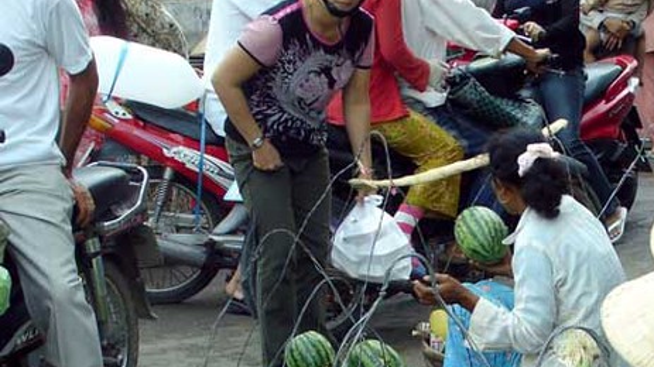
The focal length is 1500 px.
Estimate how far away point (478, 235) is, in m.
5.660
